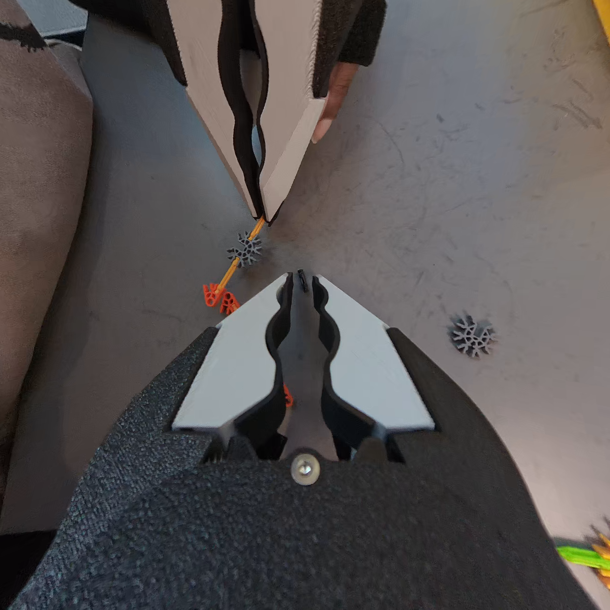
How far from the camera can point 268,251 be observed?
0.542 ft

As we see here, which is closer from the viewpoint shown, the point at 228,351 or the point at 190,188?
the point at 228,351

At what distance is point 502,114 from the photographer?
14.5 cm

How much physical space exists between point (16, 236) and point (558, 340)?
11.97 inches

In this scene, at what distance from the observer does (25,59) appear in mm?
144

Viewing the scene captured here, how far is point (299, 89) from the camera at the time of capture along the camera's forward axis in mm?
102

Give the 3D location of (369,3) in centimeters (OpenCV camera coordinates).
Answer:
(2.6, -12.2, 10.4)

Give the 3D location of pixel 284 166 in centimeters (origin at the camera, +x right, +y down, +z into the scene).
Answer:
(-1.0, -6.7, 12.4)

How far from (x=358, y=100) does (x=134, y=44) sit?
17.3 centimetres

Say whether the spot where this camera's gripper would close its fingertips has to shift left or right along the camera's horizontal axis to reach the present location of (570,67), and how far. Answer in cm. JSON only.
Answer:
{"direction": "right", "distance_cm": 14.5}

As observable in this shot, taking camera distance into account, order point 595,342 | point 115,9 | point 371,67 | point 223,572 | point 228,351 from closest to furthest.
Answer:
point 223,572 → point 228,351 → point 595,342 → point 371,67 → point 115,9

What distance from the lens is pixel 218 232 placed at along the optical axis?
172 millimetres

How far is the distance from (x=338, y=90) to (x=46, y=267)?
20.0 centimetres

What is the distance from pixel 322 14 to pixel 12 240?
7.47 inches

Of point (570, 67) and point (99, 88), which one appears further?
point (99, 88)

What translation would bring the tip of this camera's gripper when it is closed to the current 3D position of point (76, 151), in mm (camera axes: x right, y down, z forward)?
(-149, -85, 14)

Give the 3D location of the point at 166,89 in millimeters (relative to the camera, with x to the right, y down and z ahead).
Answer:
(-98, -153, 182)

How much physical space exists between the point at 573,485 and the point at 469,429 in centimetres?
13.6

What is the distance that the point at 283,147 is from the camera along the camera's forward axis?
0.117 meters

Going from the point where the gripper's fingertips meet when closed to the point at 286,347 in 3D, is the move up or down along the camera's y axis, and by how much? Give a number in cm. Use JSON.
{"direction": "down", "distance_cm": 4.1}

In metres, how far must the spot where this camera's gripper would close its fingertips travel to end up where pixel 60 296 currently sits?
0.186

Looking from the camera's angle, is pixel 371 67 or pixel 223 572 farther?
pixel 371 67

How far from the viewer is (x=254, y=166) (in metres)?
0.136

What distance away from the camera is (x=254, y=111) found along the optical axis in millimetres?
170

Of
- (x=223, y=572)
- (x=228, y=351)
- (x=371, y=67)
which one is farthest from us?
(x=371, y=67)

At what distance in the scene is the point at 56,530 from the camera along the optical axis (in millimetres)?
182

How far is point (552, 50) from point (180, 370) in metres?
0.246
